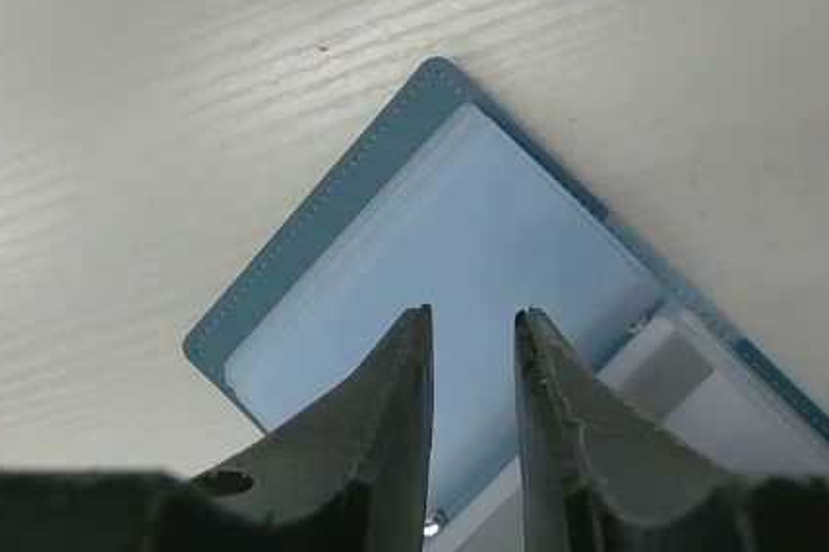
Question: you're the gripper. is the blue card holder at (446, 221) less than 7.8 centimeters from your fingertips? Answer in JSON.
Answer: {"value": true}

